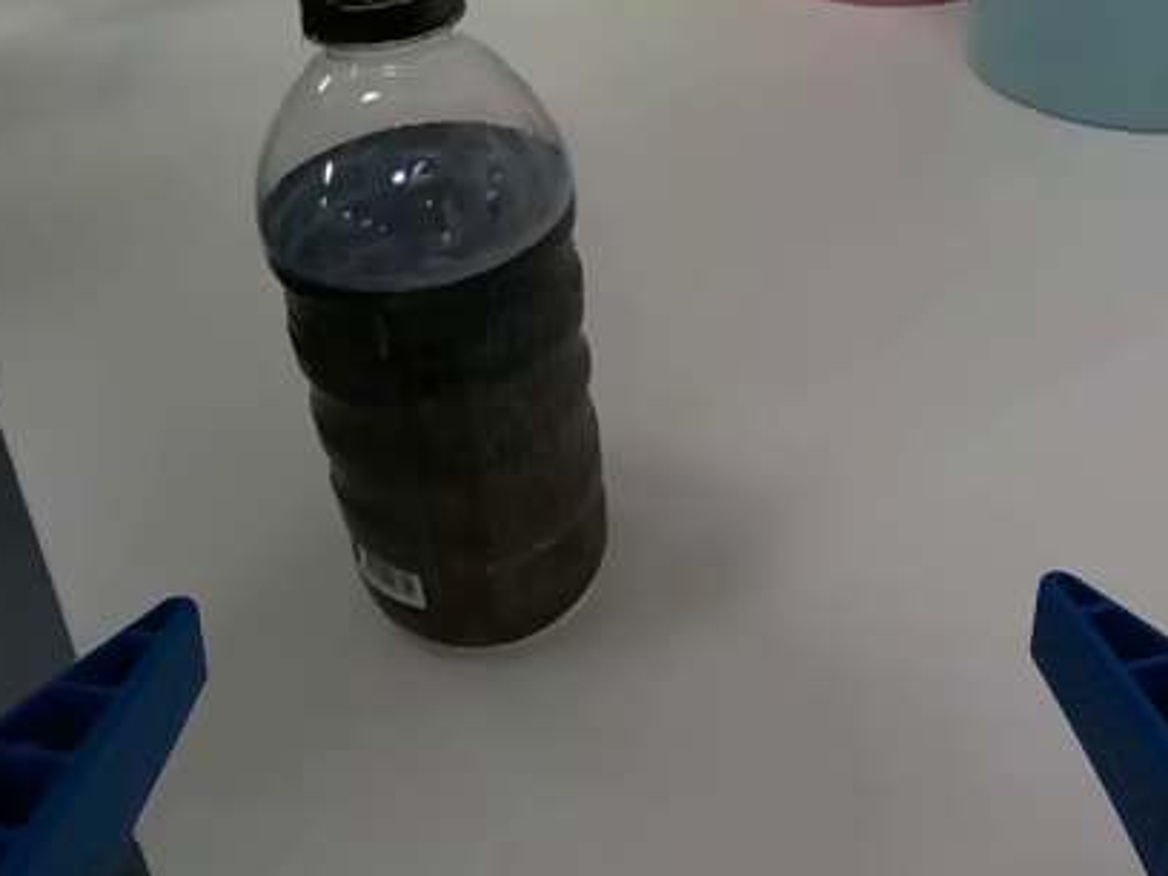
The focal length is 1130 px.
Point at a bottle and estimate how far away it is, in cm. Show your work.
Location: (416, 224)
Opposite edges: (282, 280), (572, 251)
Size in the image = sqrt((572 - 282)**2 + (280 - 251)**2) = 291 px
Physical size ~ 6.1 cm
Depth = focal length * physical size / size in the image = 1130 * 6.1 / 291 = 23.7 cm
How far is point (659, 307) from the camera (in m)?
0.403
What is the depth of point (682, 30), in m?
0.597
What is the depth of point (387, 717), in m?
0.277
